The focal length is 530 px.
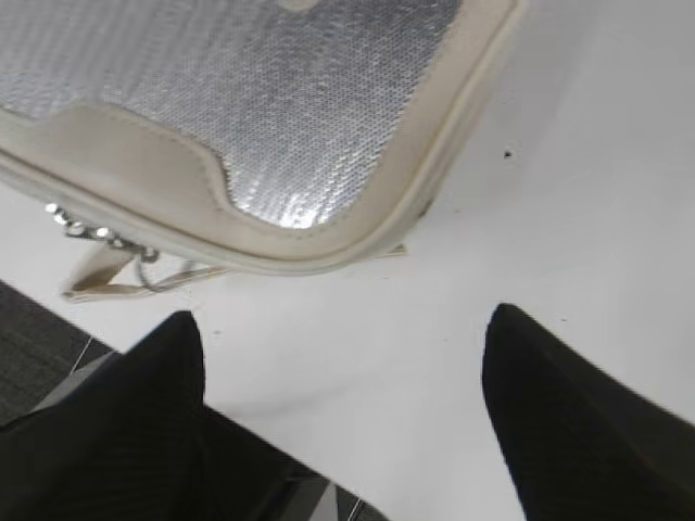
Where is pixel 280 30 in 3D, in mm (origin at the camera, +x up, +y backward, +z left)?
(61, -156, 20)

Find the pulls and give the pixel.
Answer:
(77, 226)

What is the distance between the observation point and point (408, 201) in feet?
0.500

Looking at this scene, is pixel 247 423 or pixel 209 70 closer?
pixel 209 70

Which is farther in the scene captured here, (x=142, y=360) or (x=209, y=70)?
(x=209, y=70)

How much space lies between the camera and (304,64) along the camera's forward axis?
155 mm

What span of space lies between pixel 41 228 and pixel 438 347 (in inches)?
9.04

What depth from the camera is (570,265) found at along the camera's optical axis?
0.919 ft

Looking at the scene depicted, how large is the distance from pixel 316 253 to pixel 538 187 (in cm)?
17.3

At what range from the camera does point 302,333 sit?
0.289 meters

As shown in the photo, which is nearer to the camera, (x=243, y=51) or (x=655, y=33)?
(x=243, y=51)

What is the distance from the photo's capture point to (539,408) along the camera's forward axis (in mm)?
93

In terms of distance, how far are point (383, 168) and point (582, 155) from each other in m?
0.172

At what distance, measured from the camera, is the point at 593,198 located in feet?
0.917

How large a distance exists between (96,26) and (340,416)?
216mm

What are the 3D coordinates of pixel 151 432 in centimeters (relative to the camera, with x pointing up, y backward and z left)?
(-3.3, -9.3, 3.4)

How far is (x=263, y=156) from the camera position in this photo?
0.508 ft

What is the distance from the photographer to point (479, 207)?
0.284 meters
